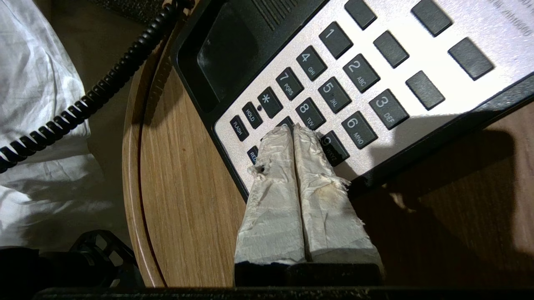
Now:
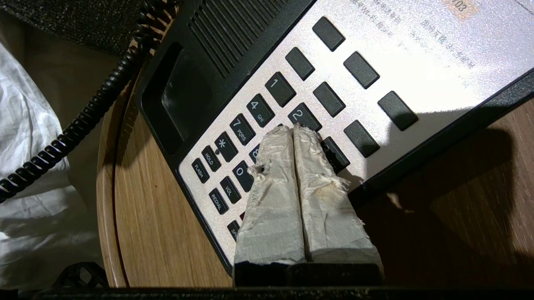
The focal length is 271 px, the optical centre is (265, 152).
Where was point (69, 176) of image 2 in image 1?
[89, 144]
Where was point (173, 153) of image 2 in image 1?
[209, 110]
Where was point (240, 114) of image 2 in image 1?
[288, 67]
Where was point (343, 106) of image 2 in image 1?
[406, 55]
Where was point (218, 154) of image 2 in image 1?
[261, 110]
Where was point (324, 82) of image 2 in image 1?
[386, 31]
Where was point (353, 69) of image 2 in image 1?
[421, 16]
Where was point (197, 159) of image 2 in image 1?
[237, 116]
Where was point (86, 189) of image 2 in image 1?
[105, 157]
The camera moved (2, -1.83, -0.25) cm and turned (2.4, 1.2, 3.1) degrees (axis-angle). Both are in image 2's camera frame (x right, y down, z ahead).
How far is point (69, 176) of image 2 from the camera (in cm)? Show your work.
In image 1: (89, 144)
Lens distortion: small
With the camera's turn undone = (89, 144) rotated by (-2.4, -1.2, -3.1) degrees = (81, 165)
Parallax in x = 81 − 69 = 12 px
Pixels from centre = 81 − 265 = -184 px
Depth = (focal length × move right − pixels from centre × move ahead) / parallax = (271 × 2 − (-184) × (-0.25)) / 12 = (542 − 46) / 12 = 496 / 12 = 41.3 cm
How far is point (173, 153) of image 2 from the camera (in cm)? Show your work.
In image 1: (209, 110)
Lens distortion: small
With the camera's turn undone = (209, 110) rotated by (-2.4, -1.2, -3.1) degrees = (201, 125)
Parallax in x = 201 − 173 = 28 px
Pixels from centre = 201 − 265 = -64 px
Depth = (focal length × move right − pixels from centre × move ahead) / parallax = (271 × 2 − (-64) × (-0.25)) / 28 = (542 − 16) / 28 = 526 / 28 = 18.8 cm
